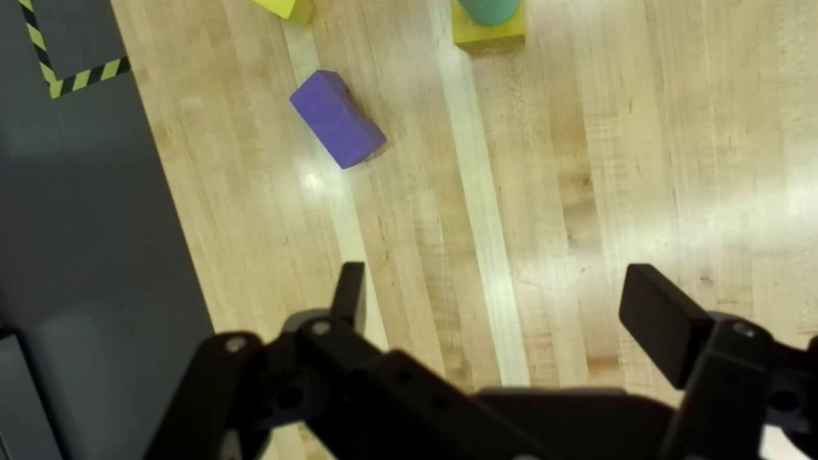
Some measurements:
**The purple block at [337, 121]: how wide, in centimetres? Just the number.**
4.2

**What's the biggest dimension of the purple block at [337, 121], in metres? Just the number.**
0.080

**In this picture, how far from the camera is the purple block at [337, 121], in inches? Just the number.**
15.2

